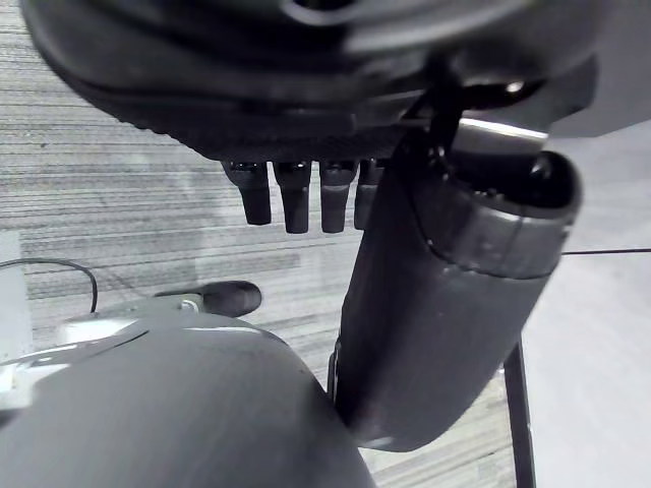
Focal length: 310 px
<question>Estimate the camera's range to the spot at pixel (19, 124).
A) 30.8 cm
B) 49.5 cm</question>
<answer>B) 49.5 cm</answer>
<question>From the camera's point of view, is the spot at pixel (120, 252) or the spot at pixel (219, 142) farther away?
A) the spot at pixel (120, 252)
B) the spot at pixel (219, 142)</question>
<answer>A) the spot at pixel (120, 252)</answer>
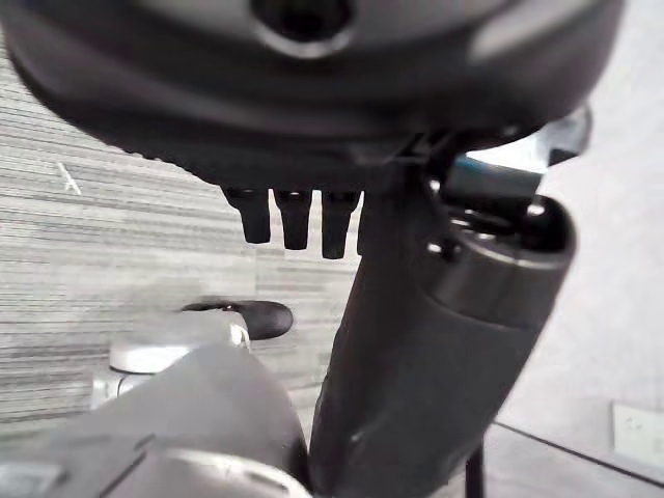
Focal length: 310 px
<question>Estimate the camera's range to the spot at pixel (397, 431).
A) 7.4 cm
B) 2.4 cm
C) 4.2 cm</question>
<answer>A) 7.4 cm</answer>
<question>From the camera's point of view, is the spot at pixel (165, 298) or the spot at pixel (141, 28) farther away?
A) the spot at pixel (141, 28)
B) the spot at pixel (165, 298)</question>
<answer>B) the spot at pixel (165, 298)</answer>
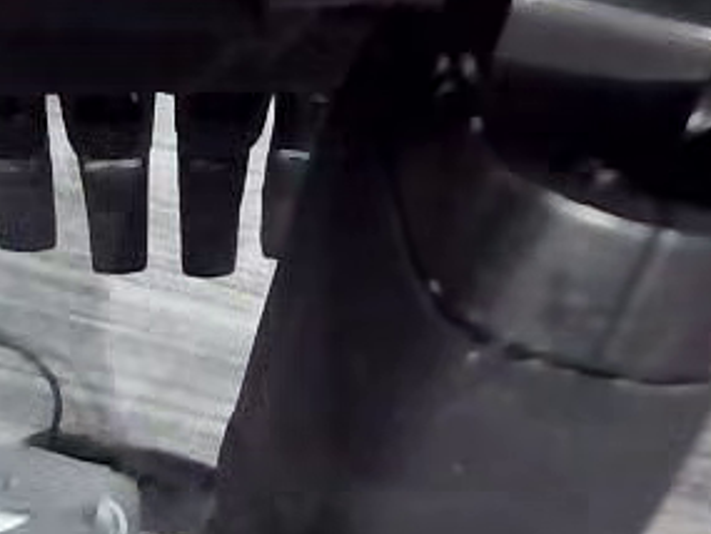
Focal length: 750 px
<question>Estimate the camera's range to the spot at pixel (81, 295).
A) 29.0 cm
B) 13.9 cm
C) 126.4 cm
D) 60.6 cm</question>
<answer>D) 60.6 cm</answer>
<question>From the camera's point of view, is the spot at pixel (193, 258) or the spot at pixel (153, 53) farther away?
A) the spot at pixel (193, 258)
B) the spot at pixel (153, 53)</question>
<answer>A) the spot at pixel (193, 258)</answer>
